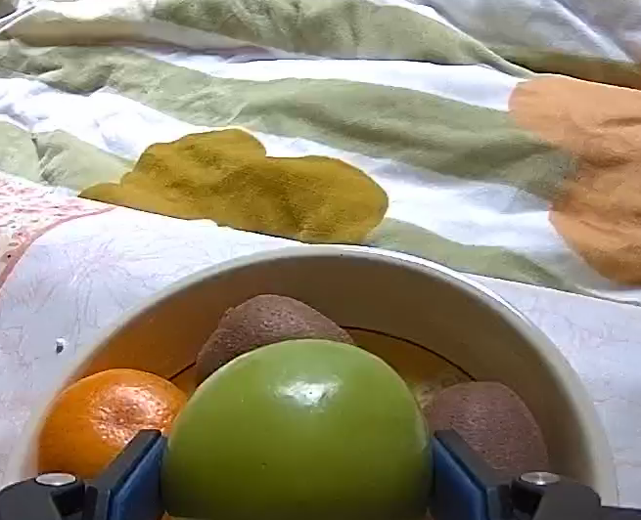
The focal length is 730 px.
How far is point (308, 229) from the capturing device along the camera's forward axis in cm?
57.3

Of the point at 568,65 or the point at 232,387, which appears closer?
the point at 232,387

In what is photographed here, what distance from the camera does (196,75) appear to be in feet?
2.446

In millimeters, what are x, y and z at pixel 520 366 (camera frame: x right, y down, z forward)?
(66, 35, 233)

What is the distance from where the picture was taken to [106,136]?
0.717 m

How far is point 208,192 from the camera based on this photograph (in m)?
0.625

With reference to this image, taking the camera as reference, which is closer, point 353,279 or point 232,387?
point 232,387

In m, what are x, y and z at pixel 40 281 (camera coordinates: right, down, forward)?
(-0.136, 0.010, 0.339)

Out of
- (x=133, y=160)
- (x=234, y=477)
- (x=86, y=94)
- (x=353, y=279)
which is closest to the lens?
(x=234, y=477)

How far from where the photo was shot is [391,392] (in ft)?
0.415

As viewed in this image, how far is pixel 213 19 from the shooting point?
76.1 centimetres

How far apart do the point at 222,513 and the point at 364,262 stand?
6.09 inches

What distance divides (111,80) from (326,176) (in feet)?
1.093

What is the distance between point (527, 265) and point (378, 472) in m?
0.404

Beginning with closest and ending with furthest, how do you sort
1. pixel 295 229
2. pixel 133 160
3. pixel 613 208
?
pixel 613 208 → pixel 295 229 → pixel 133 160

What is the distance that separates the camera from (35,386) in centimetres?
30.0

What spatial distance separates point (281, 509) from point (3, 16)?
102.0 cm

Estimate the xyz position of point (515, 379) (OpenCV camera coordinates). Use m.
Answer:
(0.065, 0.039, 0.234)

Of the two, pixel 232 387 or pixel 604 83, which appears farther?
pixel 604 83

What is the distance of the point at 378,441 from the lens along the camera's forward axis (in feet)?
0.389

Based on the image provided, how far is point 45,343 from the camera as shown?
12.36 inches

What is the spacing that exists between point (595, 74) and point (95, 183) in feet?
1.565

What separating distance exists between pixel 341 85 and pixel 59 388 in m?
0.459
